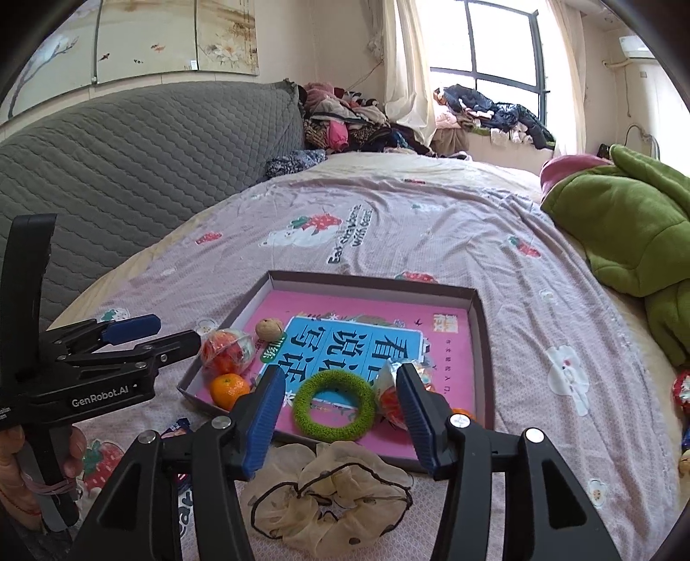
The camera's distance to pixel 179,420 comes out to 214mm.
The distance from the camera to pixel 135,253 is 611mm.
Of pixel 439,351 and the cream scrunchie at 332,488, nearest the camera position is the cream scrunchie at 332,488.
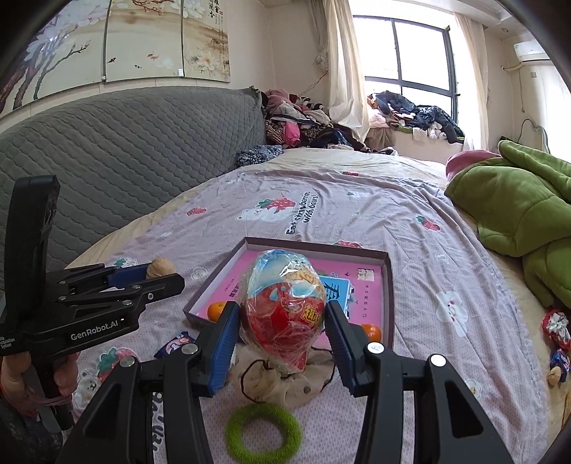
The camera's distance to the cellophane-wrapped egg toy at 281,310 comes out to 103mm.
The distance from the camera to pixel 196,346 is 78mm.
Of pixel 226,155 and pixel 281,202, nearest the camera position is pixel 281,202.
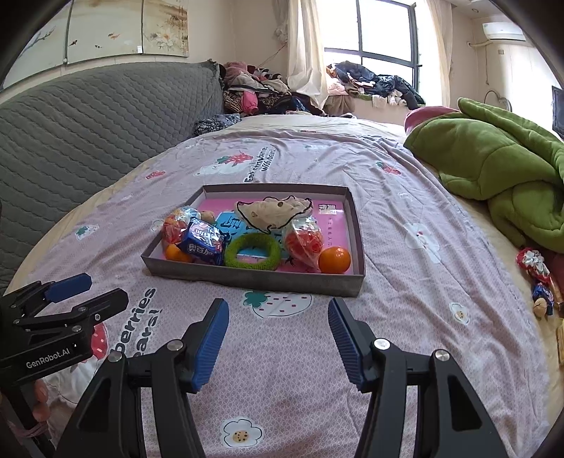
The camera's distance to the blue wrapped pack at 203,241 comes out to 271mm.
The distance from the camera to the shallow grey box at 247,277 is 247mm.
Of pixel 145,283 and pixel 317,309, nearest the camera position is pixel 317,309.
